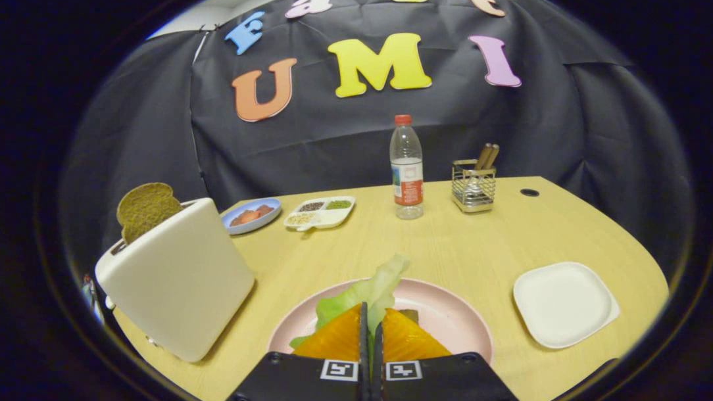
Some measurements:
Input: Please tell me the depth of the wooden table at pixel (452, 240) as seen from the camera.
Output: 327 millimetres
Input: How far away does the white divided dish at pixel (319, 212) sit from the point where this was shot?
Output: 514 millimetres
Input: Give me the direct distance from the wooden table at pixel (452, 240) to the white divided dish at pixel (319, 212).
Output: 318 millimetres
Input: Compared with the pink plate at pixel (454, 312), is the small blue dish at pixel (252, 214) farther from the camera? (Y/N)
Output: Y
